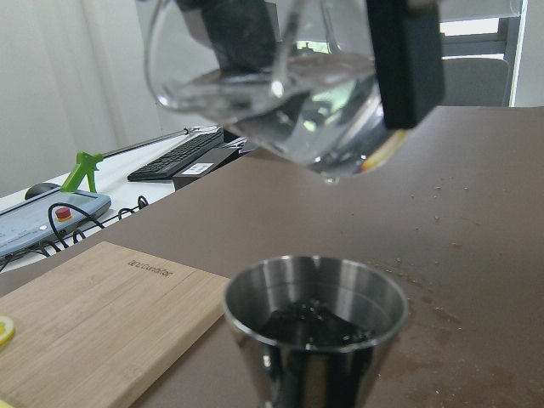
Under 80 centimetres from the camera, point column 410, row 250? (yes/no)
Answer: Yes
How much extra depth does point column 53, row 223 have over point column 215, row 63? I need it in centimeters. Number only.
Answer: 70.7
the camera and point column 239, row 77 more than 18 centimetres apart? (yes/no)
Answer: No
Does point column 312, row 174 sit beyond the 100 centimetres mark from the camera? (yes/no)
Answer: No
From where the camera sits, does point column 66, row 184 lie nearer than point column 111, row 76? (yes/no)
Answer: Yes
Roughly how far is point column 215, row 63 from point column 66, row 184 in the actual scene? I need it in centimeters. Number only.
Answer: 101.1
